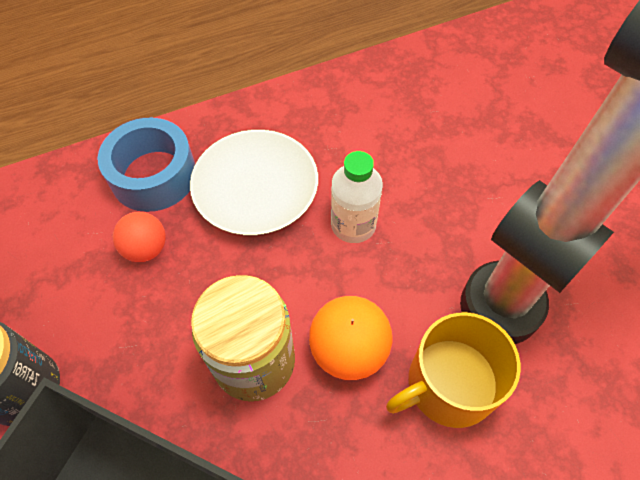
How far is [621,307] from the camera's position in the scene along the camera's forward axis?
0.616 metres

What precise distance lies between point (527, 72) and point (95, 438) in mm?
712

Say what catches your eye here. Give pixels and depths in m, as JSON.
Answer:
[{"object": "bottle", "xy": [355, 198], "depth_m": 0.583}, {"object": "mug", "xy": [460, 371], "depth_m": 0.579}]

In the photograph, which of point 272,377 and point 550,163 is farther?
point 550,163

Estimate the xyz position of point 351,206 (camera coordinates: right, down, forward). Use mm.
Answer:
(33, -35, 590)

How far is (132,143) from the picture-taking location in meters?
0.698

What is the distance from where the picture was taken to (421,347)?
516 millimetres

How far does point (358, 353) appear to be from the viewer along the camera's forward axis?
522mm

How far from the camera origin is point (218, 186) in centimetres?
69.1

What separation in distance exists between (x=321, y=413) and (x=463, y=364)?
0.510ft

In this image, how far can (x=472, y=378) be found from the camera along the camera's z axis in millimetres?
575

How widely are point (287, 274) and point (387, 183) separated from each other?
0.175 metres

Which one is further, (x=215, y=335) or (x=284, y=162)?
(x=284, y=162)

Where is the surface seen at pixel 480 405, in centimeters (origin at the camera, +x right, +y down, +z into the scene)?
(16.1, 16.6, 56.2)

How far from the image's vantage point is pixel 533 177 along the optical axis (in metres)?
0.702

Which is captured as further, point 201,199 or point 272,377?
point 201,199

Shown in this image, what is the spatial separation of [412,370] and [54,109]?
4.986ft

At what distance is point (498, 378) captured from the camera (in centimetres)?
56.3
